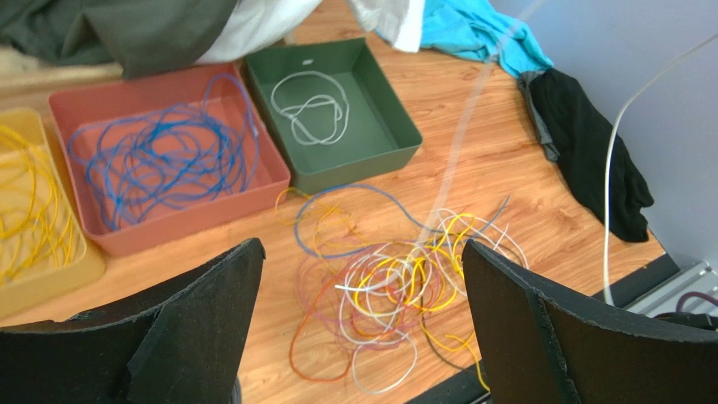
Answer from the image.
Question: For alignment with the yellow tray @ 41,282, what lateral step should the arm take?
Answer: 0.281 m left.

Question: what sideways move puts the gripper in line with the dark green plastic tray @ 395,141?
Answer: 0.044 m right.

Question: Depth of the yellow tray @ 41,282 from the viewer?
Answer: 0.313 m.

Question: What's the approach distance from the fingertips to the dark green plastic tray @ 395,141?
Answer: 0.346 m.

